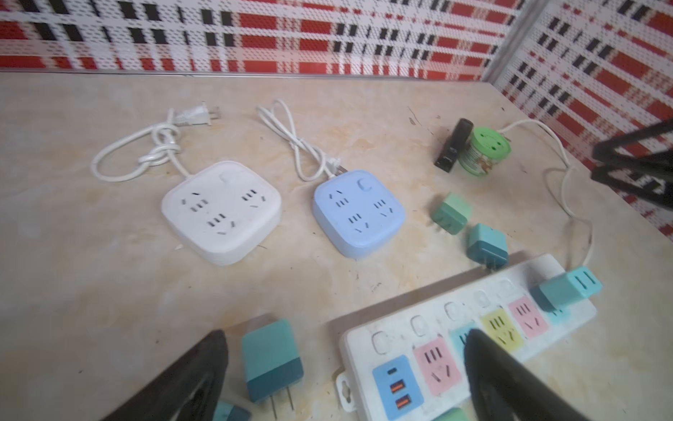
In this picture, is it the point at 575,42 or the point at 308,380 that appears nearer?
the point at 308,380

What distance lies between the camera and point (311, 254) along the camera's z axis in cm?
28.2

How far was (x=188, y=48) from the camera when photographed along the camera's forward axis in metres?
0.453

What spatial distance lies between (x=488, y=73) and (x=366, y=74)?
416 millimetres

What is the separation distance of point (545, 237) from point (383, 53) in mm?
511

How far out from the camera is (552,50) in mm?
596

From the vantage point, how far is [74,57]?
0.405 m

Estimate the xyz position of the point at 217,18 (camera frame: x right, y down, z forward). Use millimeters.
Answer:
(-211, -317, 433)

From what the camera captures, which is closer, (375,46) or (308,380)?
(308,380)

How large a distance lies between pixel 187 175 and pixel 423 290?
0.997 ft

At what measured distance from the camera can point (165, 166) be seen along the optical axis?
12.29 inches

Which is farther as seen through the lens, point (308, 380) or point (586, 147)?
point (586, 147)

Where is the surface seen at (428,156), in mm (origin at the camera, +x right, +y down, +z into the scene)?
(167, -91, 432)

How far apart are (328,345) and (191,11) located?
52.5 cm

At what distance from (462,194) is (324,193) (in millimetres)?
241

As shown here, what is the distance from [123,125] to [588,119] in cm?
92.4

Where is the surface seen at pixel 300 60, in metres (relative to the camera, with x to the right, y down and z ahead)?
(-0.079, -0.312, 0.540)

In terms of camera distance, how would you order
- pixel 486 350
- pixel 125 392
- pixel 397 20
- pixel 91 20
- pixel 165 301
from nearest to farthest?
pixel 486 350 < pixel 125 392 < pixel 165 301 < pixel 91 20 < pixel 397 20

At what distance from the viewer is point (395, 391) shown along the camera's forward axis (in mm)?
196

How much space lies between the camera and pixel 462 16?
0.581 metres

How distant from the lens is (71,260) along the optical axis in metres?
0.235

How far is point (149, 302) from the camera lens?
22.7 cm

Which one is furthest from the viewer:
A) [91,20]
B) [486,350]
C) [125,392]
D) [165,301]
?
[91,20]
